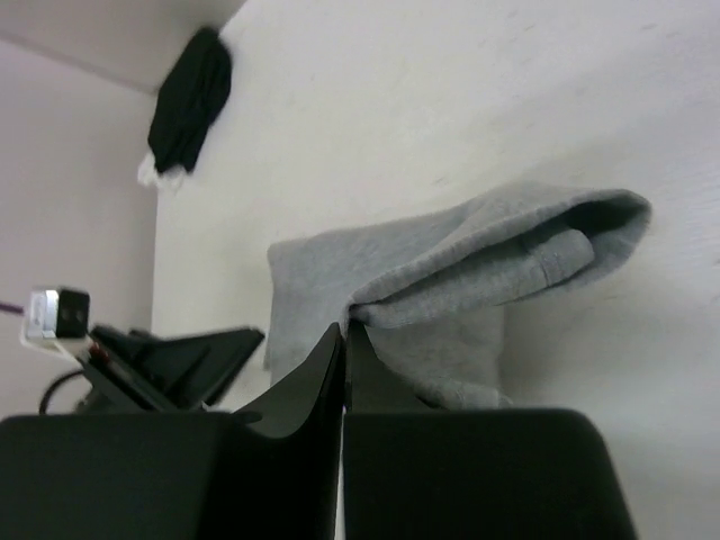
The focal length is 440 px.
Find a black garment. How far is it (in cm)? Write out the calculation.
Location: (194, 92)
Edges: (157, 170), (218, 40)
Size in the image = √((218 − 157)² + (170 − 40)²) = 144 px
True size ≈ 22.2 cm
Depth = focal length × true size / size in the image = 440 × 22.2 / 144 = 67.8 cm
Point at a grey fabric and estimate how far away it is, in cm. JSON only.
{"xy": [429, 280], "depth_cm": 16.1}
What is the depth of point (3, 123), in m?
0.711
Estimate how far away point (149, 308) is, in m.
0.834
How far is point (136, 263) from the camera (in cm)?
82.9
